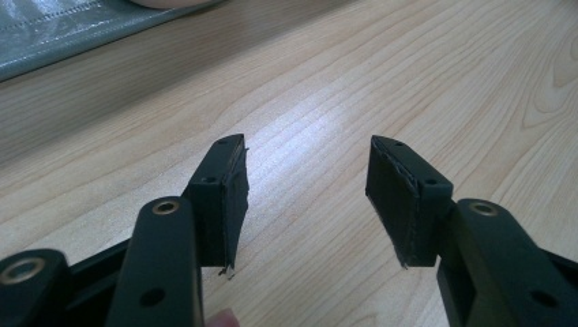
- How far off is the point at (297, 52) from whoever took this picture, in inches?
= 7.7
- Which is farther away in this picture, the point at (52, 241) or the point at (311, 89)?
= point at (311, 89)
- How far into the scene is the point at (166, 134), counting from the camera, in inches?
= 6.0
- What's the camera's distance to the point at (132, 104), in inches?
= 6.1
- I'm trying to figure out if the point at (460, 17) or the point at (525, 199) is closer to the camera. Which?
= point at (525, 199)
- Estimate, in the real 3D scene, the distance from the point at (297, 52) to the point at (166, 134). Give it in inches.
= 4.0
